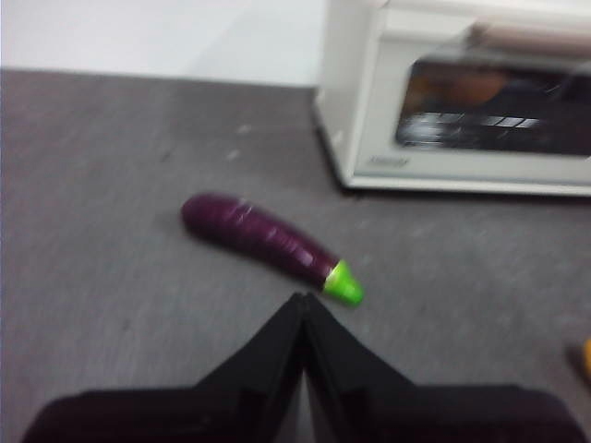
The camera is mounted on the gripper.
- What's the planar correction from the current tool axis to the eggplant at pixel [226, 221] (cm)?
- Left by 6.3 centimetres / down by 4.8 centimetres
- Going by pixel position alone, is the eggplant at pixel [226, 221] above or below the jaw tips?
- Above
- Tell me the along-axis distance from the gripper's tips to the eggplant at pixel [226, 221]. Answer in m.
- 0.217 metres
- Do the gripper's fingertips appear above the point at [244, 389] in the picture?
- Yes
